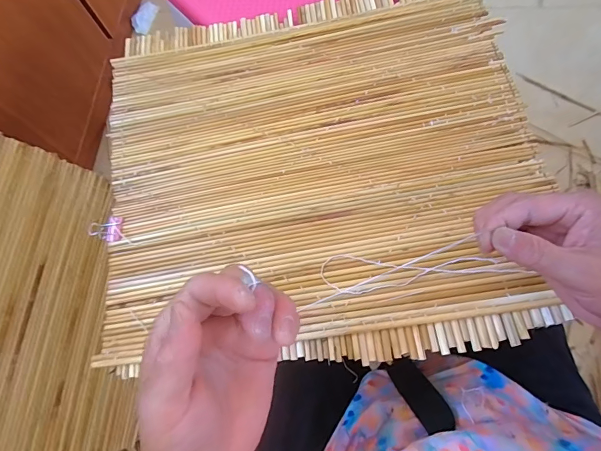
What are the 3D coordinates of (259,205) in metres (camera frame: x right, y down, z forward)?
(-0.040, -0.021, 0.391)

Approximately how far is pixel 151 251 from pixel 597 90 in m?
1.395

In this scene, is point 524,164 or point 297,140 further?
point 297,140

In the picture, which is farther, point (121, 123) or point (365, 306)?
point (121, 123)

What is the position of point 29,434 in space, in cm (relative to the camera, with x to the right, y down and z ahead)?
(-37.6, 28.8, 59.1)

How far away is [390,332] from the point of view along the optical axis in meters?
0.334

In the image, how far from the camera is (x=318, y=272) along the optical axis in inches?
14.04

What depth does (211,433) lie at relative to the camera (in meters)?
0.218

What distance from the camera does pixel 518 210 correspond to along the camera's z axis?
0.238m

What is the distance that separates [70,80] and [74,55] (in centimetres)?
5.5

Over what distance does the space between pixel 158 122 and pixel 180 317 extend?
313 mm

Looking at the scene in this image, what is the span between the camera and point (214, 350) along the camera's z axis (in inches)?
9.37

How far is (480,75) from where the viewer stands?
379 mm

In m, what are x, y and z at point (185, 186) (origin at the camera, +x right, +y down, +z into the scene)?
(-0.119, -0.043, 0.413)

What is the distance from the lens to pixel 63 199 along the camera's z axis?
2.124 ft

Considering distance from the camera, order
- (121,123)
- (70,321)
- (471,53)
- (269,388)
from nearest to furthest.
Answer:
(269,388) < (471,53) < (121,123) < (70,321)

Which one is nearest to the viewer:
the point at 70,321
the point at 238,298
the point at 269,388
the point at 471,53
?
the point at 238,298

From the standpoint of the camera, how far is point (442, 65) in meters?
0.390

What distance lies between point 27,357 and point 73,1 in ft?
2.250

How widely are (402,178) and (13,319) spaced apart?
57.6 cm

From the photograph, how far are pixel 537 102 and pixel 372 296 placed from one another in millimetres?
873

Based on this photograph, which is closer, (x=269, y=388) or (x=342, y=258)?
(x=269, y=388)

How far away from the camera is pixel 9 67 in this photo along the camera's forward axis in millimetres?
677
